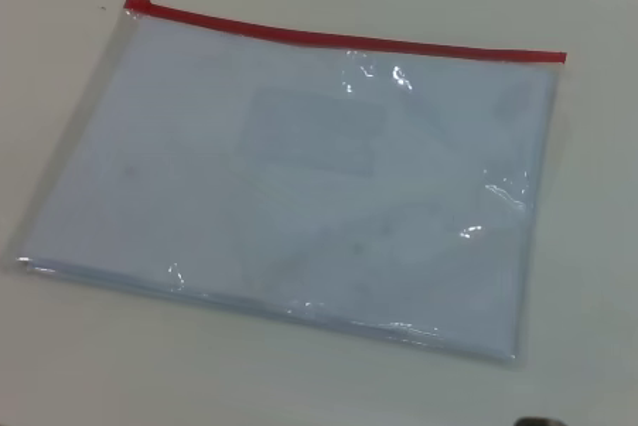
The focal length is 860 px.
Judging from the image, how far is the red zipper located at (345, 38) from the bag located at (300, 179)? Straight line: 0.128 meters.
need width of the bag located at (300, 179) Something like 0.315 meters.
